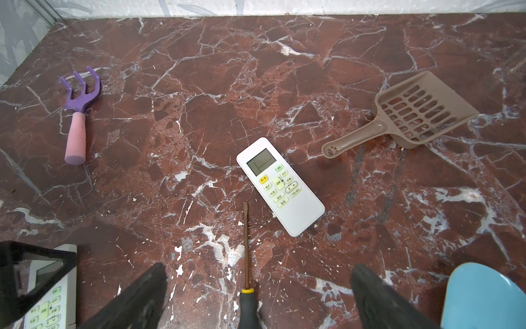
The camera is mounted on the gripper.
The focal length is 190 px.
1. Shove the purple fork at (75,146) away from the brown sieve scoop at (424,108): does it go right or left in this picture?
left
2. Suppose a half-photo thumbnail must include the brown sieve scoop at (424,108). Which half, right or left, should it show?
right
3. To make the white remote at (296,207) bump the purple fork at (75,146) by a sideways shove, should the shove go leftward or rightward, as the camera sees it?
leftward
